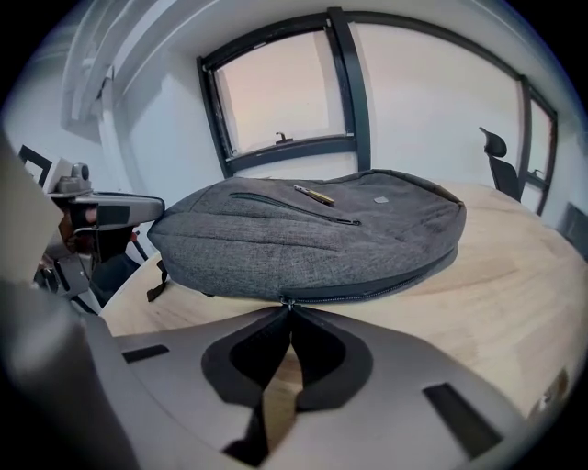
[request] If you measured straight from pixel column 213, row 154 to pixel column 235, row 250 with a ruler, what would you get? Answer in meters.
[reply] Around 0.991 m, point to point.
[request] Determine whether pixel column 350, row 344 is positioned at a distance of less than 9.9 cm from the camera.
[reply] Yes.
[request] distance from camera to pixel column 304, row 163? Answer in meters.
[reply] That's 0.802 m.
